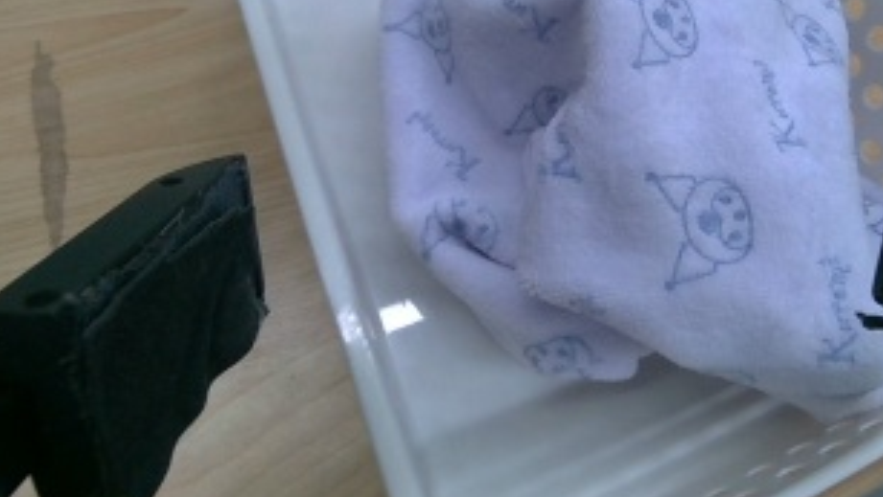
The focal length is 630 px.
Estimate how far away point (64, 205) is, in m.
0.205
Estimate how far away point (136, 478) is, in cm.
6.2
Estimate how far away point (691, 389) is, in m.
0.205
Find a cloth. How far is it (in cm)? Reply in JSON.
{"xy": [622, 170], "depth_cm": 14.5}
